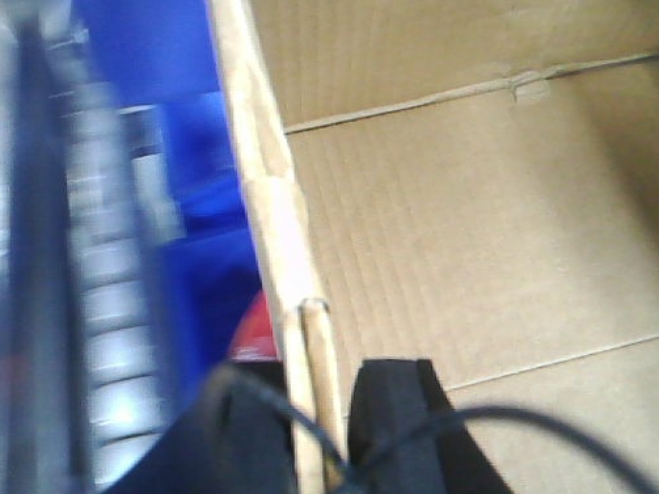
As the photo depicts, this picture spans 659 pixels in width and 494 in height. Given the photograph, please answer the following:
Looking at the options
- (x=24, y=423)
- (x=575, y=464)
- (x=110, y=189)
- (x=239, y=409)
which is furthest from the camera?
(x=110, y=189)

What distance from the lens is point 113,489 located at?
77mm

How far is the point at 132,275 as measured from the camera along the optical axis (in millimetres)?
455

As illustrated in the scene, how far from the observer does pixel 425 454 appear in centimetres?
8.4

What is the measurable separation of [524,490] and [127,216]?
344 millimetres

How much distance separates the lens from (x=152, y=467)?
8.1 cm

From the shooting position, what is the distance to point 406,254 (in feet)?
1.070

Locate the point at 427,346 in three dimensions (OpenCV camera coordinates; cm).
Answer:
(4.6, 4.7, 30.8)

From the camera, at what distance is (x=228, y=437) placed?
0.289 feet

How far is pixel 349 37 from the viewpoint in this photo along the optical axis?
0.947ft

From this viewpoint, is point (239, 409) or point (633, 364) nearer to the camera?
point (239, 409)

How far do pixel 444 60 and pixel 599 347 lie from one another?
0.524ft

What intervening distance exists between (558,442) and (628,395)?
4.1 cm

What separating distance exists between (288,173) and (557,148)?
27.0 cm

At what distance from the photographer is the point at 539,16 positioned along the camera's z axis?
311mm

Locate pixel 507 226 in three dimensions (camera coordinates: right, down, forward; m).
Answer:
(0.092, -0.011, 0.335)

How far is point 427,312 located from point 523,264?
0.057 meters

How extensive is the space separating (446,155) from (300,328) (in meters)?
0.263

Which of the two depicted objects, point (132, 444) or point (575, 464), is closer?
point (575, 464)

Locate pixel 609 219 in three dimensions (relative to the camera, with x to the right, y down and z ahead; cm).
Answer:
(14.5, -1.4, 34.0)

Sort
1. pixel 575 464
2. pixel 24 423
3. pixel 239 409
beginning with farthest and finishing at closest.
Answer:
pixel 24 423
pixel 575 464
pixel 239 409

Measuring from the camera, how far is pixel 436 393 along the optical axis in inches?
3.93

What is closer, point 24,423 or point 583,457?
point 583,457
